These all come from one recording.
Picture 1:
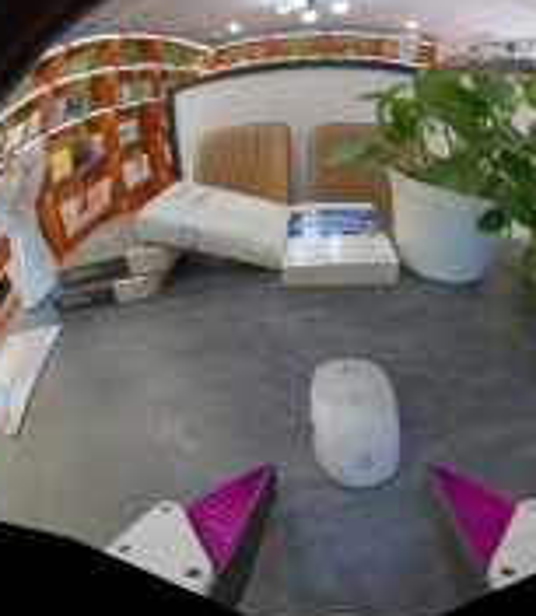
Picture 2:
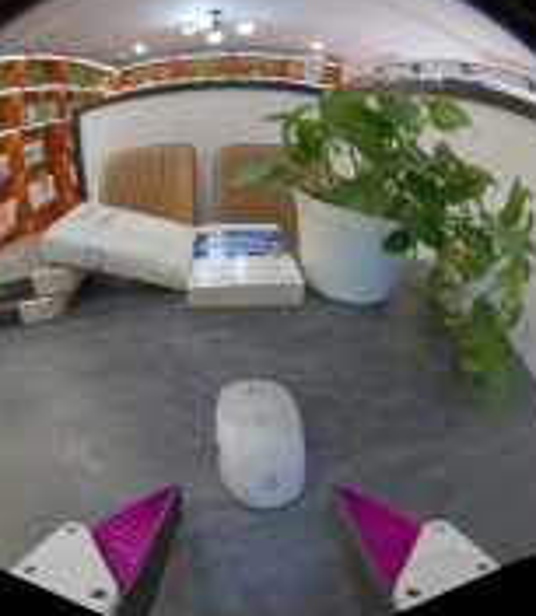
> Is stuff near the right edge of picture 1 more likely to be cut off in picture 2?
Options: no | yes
no
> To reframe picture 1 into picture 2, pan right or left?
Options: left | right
right
